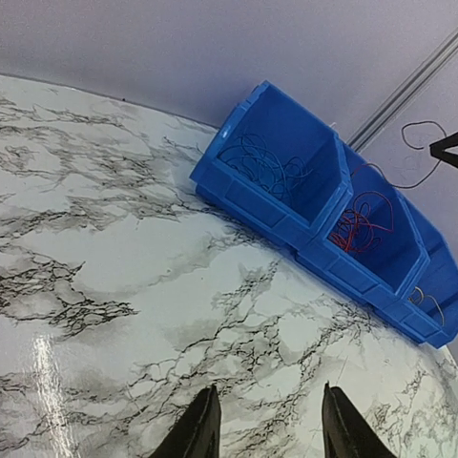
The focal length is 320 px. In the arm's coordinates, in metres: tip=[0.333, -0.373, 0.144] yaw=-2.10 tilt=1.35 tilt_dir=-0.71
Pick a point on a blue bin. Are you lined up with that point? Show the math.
Blue bin: pixel (250, 193)
Where the gripper would land if lowered straight down: (143, 449)
Gap right in the picture ≈ 0.037 m
Gap up in the picture ≈ 0.254 m
Picture right, in the arm's axes = (cos(yaw), sin(yaw)) = (cos(-2.10), sin(-2.10)) = (-0.505, -0.863)
Picture up, in the arm's axes = (-sin(yaw), cos(yaw)) = (0.863, -0.505)
Move = gap right · picture right + gap up · picture up = 0.037 · (-0.505, -0.863) + 0.254 · (0.863, -0.505) = (0.201, -0.160) m
Target = tip + move = (0.333, -0.373) + (0.201, -0.160) = (0.534, -0.533) m
Distance to move = √(0.201² + (-0.160)²) = 0.257 m
Lined up (within 0.02 m)? 0.257 ≥ 0.02, so no
